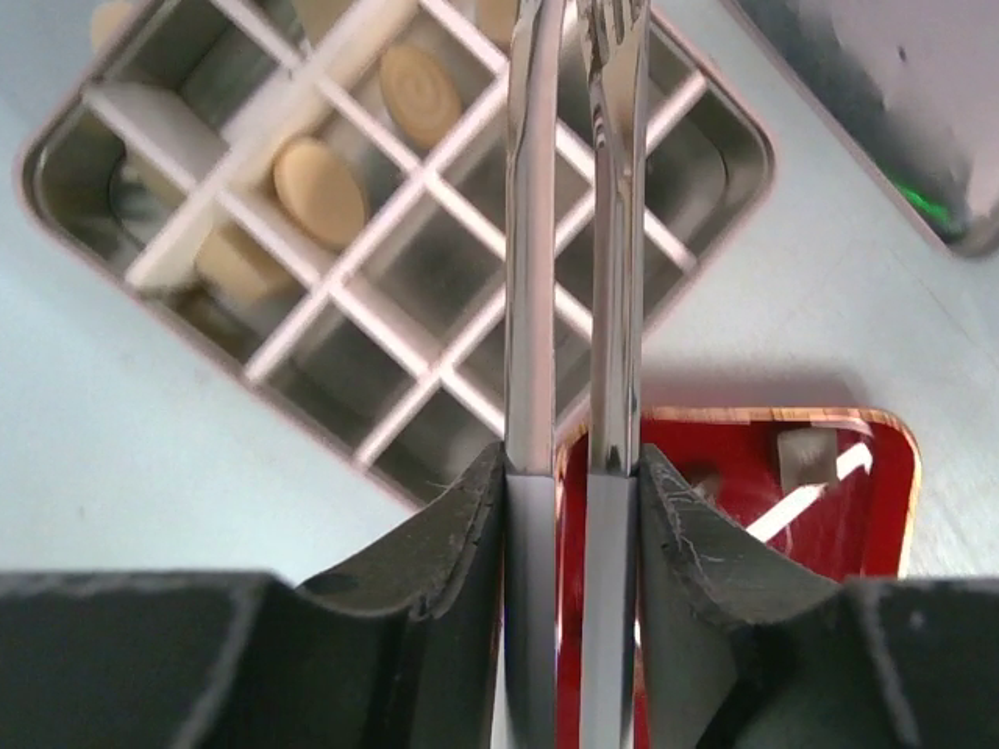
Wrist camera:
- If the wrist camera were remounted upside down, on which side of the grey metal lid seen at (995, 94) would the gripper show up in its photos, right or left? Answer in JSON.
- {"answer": "right"}
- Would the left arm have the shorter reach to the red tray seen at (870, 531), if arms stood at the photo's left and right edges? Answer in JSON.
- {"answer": "no"}
